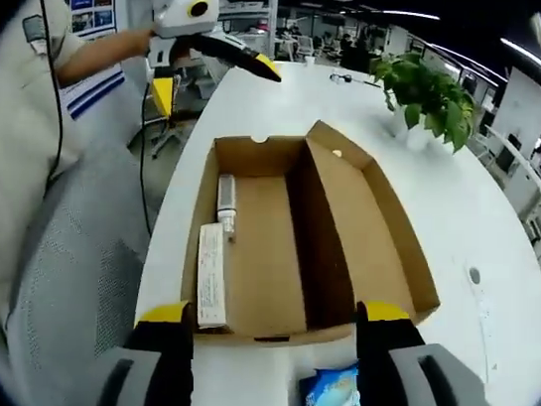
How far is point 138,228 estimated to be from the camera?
1.054 feet

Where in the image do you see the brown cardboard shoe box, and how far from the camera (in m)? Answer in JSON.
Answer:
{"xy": [253, 256], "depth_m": 0.282}

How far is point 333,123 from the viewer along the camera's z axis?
0.58 metres

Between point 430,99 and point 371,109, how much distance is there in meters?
0.36

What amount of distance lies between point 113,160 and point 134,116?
2136 millimetres

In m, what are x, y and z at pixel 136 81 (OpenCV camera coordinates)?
(-1.208, -1.111, 1.371)

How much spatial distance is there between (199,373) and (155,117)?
174.5 centimetres

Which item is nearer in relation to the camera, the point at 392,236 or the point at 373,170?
the point at 392,236

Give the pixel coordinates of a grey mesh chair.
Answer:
(65,276)

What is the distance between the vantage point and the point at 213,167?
32.1 cm

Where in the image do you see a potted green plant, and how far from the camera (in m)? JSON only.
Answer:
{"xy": [432, 92], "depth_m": 0.360}

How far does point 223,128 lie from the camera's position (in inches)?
20.83

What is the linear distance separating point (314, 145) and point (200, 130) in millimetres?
340

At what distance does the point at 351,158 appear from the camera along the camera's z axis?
375 mm

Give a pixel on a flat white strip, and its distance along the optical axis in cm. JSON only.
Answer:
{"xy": [209, 276], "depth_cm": 19.8}

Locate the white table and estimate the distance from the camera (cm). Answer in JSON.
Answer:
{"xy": [253, 107], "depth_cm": 63.5}

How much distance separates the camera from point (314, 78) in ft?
3.21

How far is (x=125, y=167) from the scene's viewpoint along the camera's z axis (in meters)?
0.30

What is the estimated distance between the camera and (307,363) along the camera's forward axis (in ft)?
0.62

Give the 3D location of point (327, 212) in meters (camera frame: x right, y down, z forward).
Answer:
(0.066, 0.011, 0.239)

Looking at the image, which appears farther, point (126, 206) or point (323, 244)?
point (126, 206)

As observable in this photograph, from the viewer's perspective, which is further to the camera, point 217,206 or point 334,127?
point 334,127

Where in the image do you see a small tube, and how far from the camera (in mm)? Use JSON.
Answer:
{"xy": [225, 199], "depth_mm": 315}
